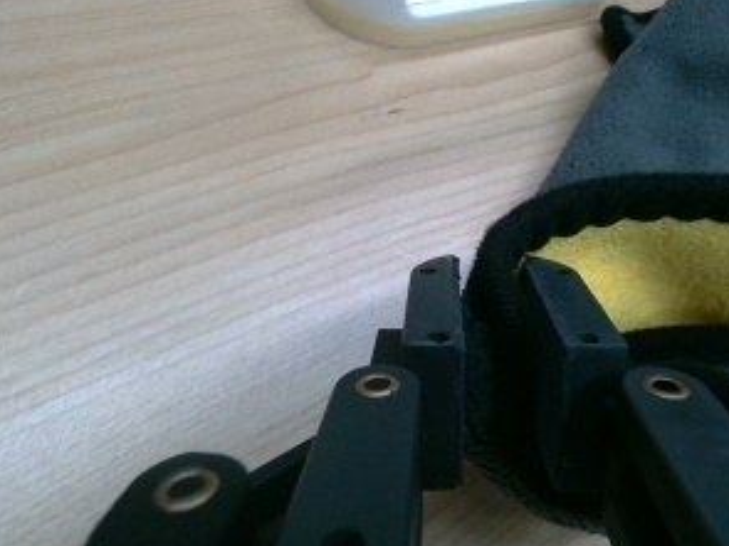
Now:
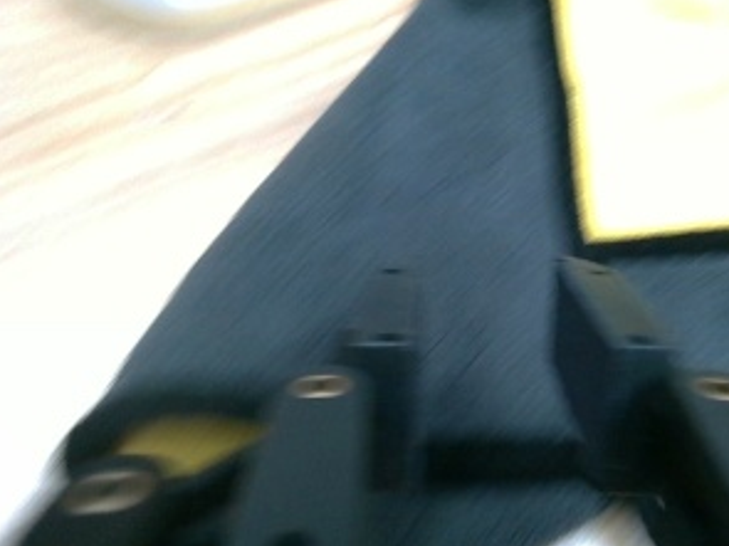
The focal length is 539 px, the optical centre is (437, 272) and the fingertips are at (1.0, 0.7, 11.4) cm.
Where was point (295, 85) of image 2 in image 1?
[489, 105]
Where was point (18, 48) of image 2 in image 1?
[261, 36]
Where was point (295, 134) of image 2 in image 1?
[490, 149]
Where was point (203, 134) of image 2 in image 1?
[415, 135]
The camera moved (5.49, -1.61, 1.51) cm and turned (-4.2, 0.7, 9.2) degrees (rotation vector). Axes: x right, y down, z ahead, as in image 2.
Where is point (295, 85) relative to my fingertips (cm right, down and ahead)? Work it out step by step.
Match in image 1: (489, 105)
Lens distortion: small
With the camera's turn undone = (489, 105) rotated by (4.2, -0.7, -9.2) degrees = (452, 55)
Parallax in x = 452 − 295 = 157 px
Pixels from centre = 452 − 437 = 15 px
Depth = (focal length × move right − pixels from centre × move ahead) ÷ parallax = (539 × 5.49 − 15 × 1.51) ÷ 157 = (2959.11 − 22.65) ÷ 157 = 2936.46 ÷ 157 = 18.7 cm
Right of the camera = (x − centre x) × depth ÷ focal length = (295 − 437) × 18.7 ÷ 539 = -4.9 cm
Down from the camera = (y − centre y) × depth ÷ focal length = (85 − 272) × 18.7 ÷ 539 = -6.5 cm
From the fingertips = (right, down, depth) − fingertips = (-4.9, -6.5, 18.7) − (1.0, 0.7, 11.4) = (-5.9, -7.2, 7.3) cm
Between the fingers? no
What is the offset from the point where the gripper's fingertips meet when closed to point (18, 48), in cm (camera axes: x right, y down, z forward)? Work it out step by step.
Match in image 1: (261, 36)
Lens distortion: small
With the camera's turn undone = (261, 36) rotated by (4.2, -0.7, -9.2) degrees = (207, 20)
Parallax in x = 207 − 18 = 189 px
Pixels from centre = 207 − 437 = -230 px
Depth = (focal length × move right − pixels from centre × move ahead) ÷ parallax = (539 × 5.49 − (-230) × 1.51) ÷ 189 = (2959.11 − (-347.3)) ÷ 189 = 3306.41 ÷ 189 = 17.5 cm
Right of the camera ≈ -13.8 cm
Down from the camera ≈ -7.4 cm
From the fingertips = (right, down, depth) − fingertips = (-13.8, -7.4, 17.5) − (1.0, 0.7, 11.4) = (-14.8, -8.1, 6.1) cm
Between the fingers? no
